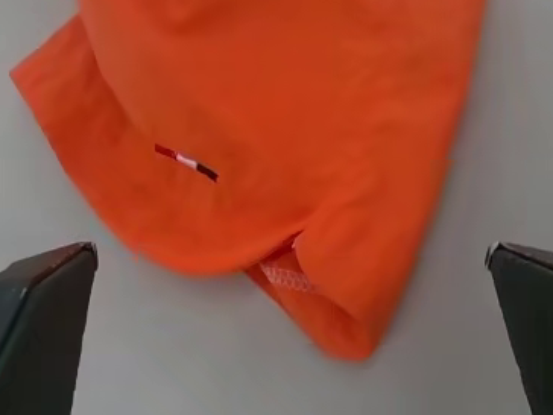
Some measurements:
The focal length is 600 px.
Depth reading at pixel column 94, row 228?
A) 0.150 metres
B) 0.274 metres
B
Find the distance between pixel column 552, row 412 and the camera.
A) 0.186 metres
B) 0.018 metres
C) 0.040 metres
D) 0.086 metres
D
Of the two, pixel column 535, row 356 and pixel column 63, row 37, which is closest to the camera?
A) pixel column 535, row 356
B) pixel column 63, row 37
A
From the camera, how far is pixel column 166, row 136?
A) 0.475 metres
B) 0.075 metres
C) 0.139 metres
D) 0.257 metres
D
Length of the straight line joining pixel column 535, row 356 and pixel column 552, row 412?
0.009 metres
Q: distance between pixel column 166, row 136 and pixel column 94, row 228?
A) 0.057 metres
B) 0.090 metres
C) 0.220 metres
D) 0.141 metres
A
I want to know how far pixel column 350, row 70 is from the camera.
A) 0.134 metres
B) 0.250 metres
B
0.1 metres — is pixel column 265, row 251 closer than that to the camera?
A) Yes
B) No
B
